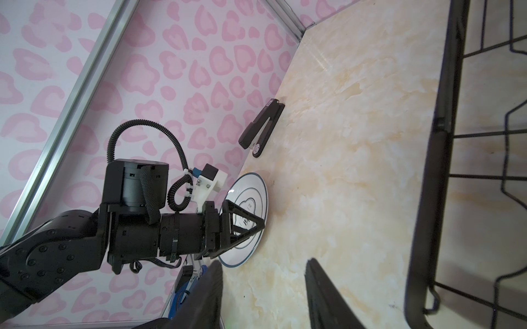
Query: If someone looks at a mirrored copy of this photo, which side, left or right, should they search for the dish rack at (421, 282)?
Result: Left.
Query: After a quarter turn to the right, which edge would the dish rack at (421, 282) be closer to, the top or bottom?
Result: Bottom.
